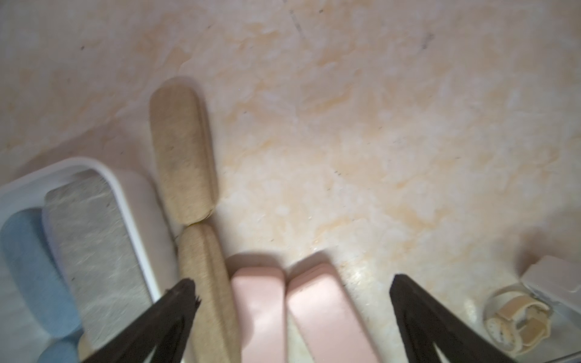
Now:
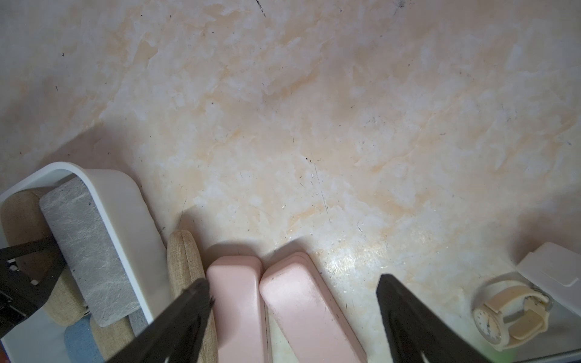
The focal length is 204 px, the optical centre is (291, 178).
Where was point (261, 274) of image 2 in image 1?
[286, 286]
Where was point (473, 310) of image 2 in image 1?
[485, 320]
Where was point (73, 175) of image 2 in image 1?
[93, 172]
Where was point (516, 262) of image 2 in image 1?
[520, 274]
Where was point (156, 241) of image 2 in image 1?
[170, 251]
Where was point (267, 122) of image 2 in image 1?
[299, 135]
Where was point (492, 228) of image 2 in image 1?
[499, 243]
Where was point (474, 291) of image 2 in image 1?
[485, 301]
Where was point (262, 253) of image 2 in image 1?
[285, 265]
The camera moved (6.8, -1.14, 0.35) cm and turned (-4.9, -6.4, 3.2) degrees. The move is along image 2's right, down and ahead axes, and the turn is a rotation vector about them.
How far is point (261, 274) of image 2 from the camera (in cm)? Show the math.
In image 1: (286, 286)
Lens distortion: small, but non-square pixels can throw off triangulation
Estimated depth: about 26.3 cm
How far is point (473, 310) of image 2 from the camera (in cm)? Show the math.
In image 1: (485, 320)
Lens distortion: small, but non-square pixels can throw off triangulation
Estimated depth: about 23.0 cm
